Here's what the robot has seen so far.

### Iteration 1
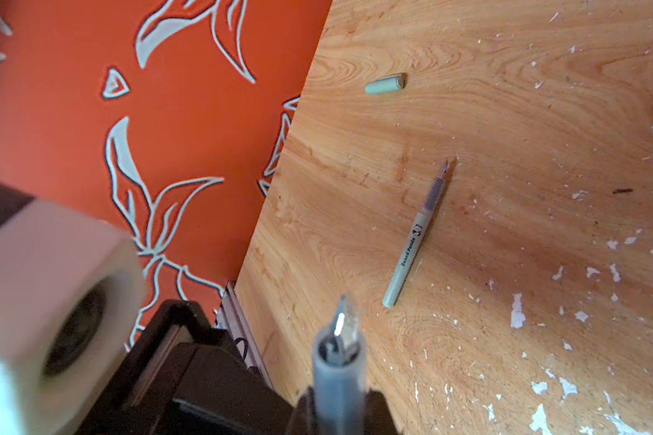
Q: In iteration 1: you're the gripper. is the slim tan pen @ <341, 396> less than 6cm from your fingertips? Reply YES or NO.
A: YES

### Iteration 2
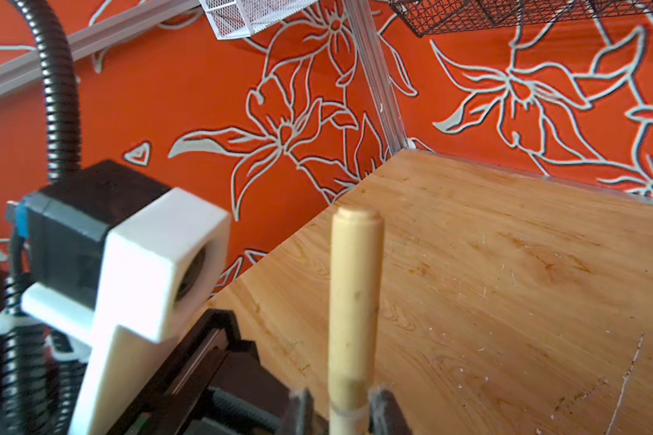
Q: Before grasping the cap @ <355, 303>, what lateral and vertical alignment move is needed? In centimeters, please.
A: right: 0cm, then up: 2cm

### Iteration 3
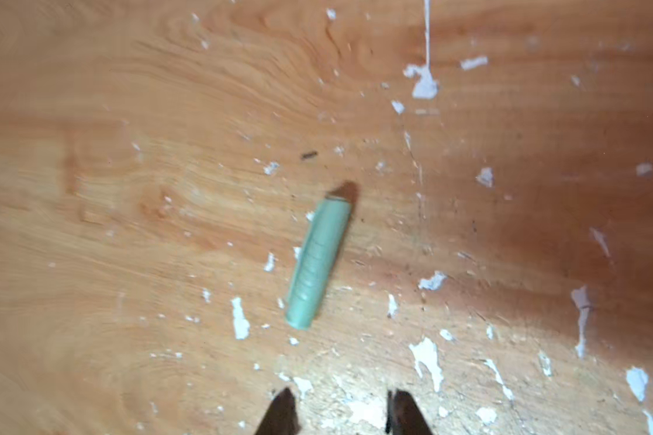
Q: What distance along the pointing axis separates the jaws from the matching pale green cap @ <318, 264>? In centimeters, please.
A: around 8cm
